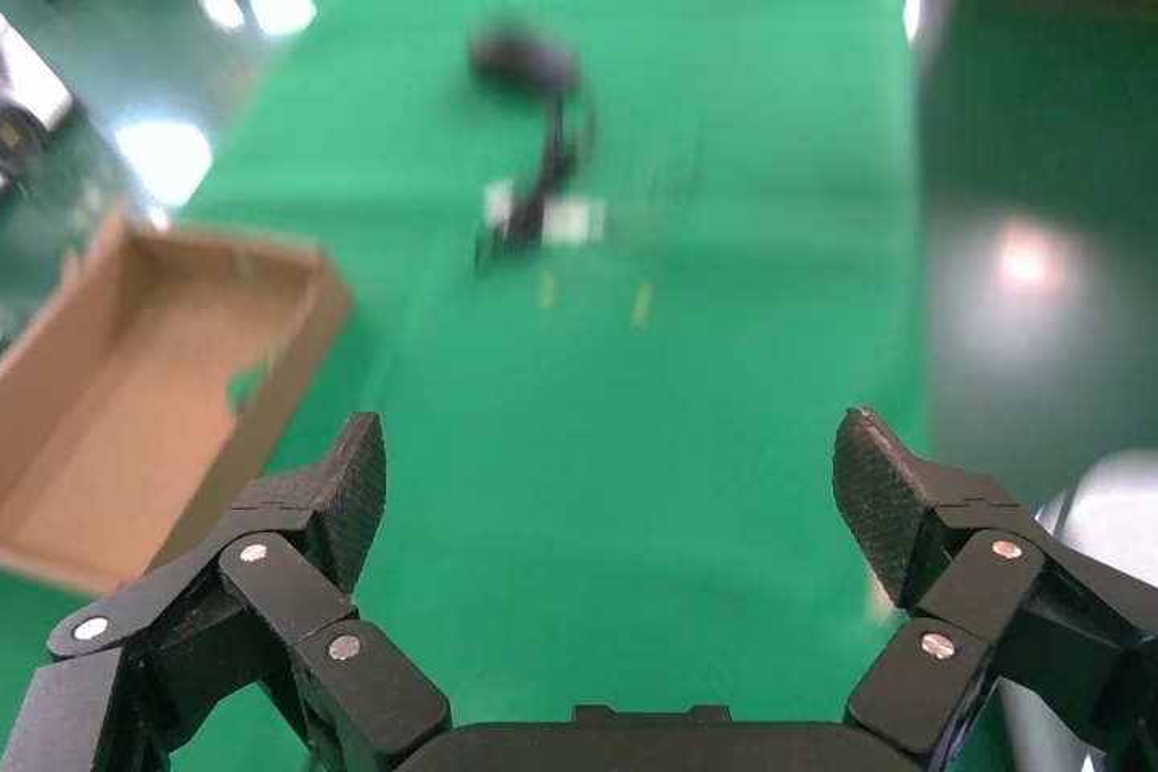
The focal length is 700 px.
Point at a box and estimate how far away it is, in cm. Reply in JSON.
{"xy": [95, 418], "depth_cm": 47.9}
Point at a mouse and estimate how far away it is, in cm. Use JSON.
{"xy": [525, 61], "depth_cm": 58.8}
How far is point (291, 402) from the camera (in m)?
0.458
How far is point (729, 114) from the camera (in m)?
0.545
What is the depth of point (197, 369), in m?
0.489
